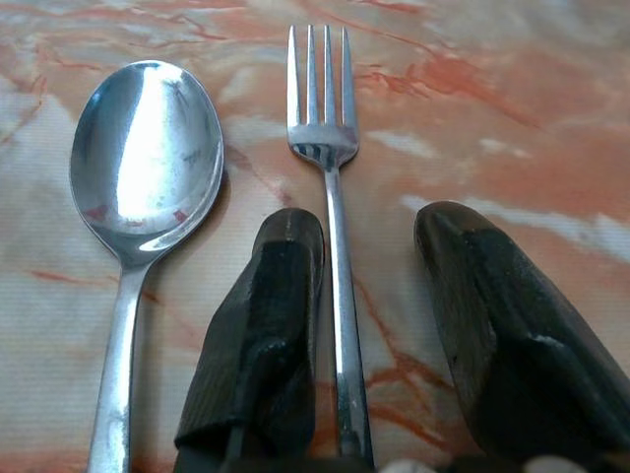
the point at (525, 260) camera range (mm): 69
